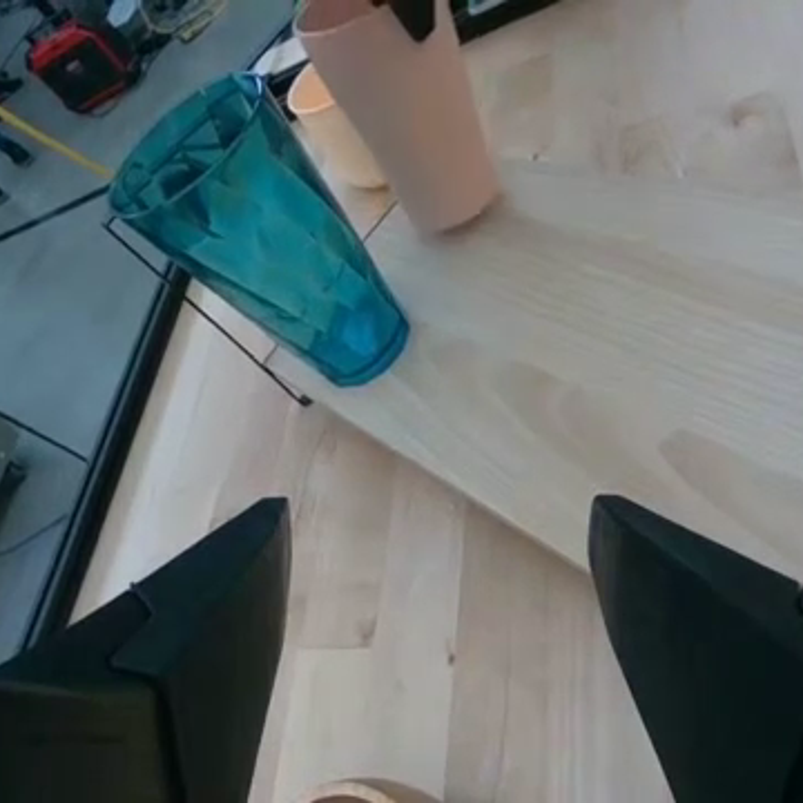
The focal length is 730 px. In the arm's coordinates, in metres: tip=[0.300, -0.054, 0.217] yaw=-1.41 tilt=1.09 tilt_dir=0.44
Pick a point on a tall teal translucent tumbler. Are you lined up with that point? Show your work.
Tall teal translucent tumbler: pixel (221, 197)
Where the gripper would land if lowered straight down: (665, 771)
Error right in the picture ~ -0.105 m
Error up in the picture ~ 0.201 m
Picture right, in the arm's axes = (cos(yaw), sin(yaw)) = (cos(-1.41), sin(-1.41)) = (0.160, -0.987)
Picture up, in the arm's axes = (-sin(yaw), cos(yaw)) = (0.987, 0.160)
Move = error right * picture right + error up * picture up = -0.105 * (0.160, -0.987) + 0.201 * (0.987, 0.160) = (0.182, 0.136) m
New position = tip + move = (0.300, -0.054) + (0.182, 0.136) = (0.482, 0.082) m
Distance to move = sqrt(0.182**2 + 0.136**2) = 0.227 m
Lined up (within 0.02 m)? 0.227 >= 0.02, so no
